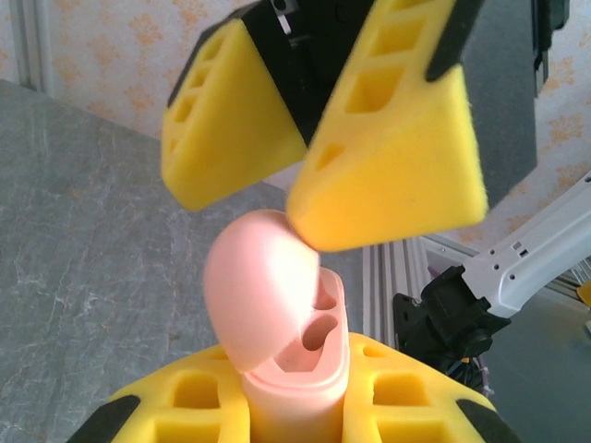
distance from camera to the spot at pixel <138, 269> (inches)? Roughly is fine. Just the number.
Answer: 18
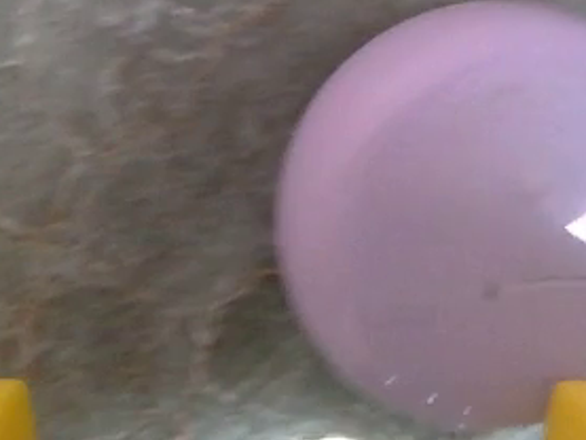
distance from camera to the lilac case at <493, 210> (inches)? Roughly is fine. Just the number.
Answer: 3
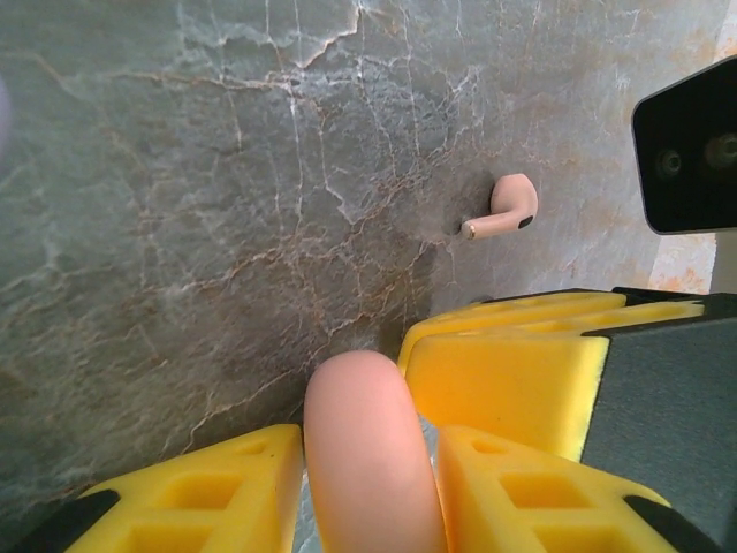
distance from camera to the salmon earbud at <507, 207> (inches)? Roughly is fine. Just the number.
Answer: 6
